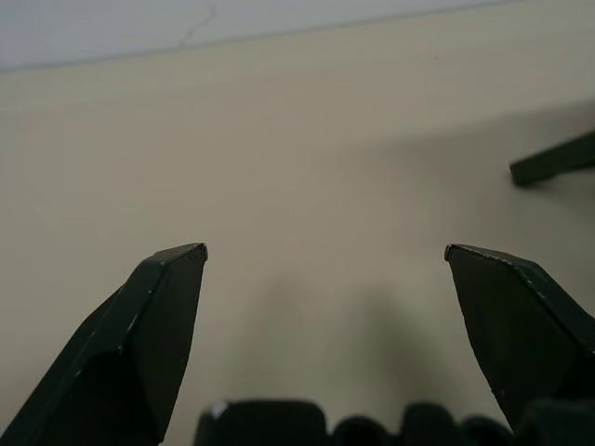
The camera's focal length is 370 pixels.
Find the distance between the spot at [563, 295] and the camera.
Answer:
6.7 cm
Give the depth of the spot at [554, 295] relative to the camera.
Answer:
6.7 cm
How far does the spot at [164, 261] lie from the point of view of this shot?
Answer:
7.6 cm
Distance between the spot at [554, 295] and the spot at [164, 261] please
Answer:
7.6 cm
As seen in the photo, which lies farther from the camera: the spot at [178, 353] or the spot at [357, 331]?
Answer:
The spot at [357, 331]
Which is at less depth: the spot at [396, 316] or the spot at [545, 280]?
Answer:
The spot at [545, 280]
